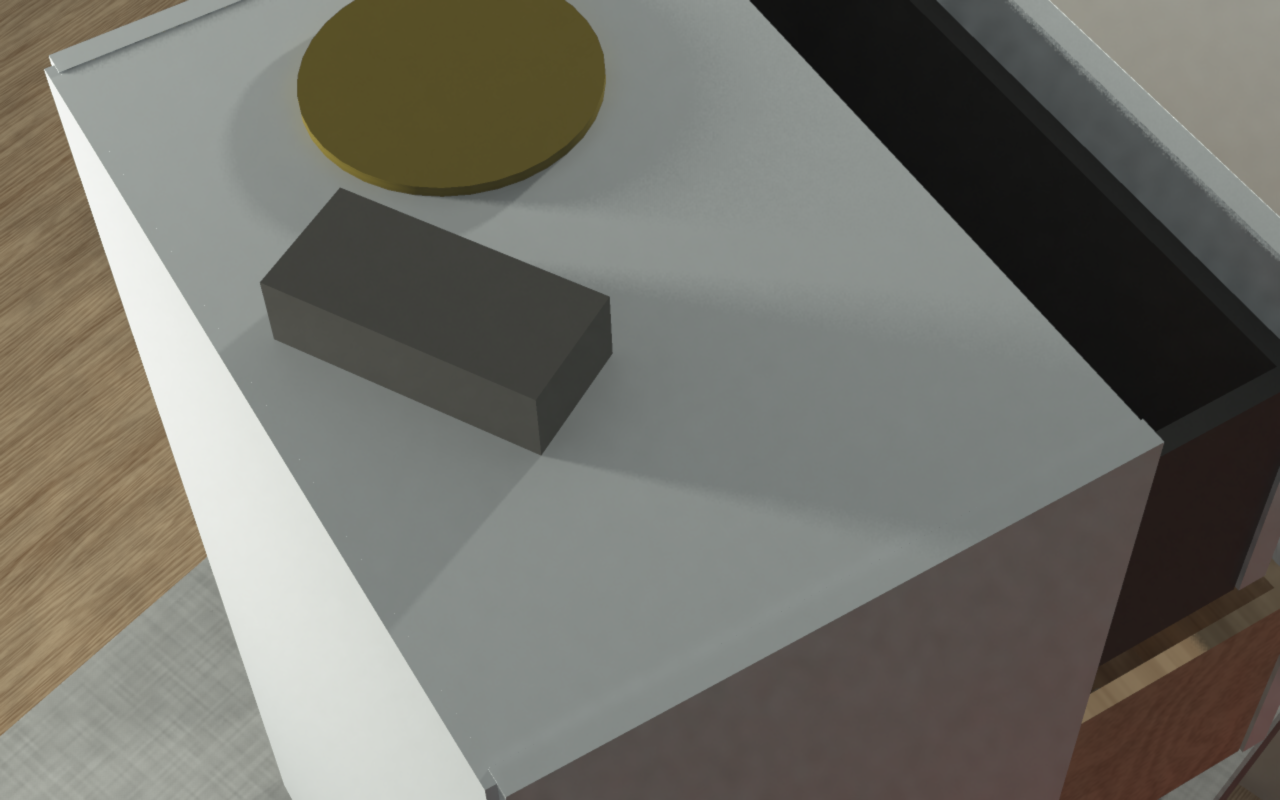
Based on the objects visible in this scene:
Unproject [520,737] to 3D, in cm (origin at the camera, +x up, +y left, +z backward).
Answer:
(-8.6, 3.0, -54.0)

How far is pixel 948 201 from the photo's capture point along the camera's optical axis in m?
0.80

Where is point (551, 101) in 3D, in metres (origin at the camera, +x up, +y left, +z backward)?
(0.094, 0.028, -0.671)

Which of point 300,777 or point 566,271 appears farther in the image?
point 300,777

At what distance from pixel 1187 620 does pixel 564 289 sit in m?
0.39

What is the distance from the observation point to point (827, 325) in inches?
24.37

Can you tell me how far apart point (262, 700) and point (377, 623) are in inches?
17.33

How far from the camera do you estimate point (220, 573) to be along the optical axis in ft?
2.96

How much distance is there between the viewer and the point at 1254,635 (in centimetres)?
80.2

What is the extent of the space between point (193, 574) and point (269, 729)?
0.17 meters

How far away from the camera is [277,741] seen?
101.3 cm

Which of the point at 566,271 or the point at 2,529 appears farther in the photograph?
the point at 2,529

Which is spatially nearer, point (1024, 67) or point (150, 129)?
point (150, 129)

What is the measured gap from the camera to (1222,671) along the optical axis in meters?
0.81

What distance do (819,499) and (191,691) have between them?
628mm

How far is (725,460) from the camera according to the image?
23.25 inches

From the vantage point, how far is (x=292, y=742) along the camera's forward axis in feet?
3.10
